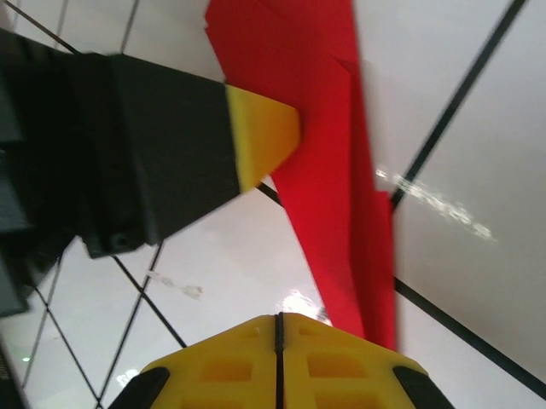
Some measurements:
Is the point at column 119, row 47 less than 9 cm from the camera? No.
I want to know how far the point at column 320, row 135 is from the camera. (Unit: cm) Approximately 13.1 cm.
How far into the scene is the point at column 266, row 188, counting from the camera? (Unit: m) 0.150 m.
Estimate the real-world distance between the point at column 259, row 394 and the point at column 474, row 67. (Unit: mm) That's roughly 109 mm.
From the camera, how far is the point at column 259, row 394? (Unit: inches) About 2.2 in.
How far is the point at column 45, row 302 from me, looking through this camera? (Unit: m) The point at column 45, row 302 sits about 0.288 m away.
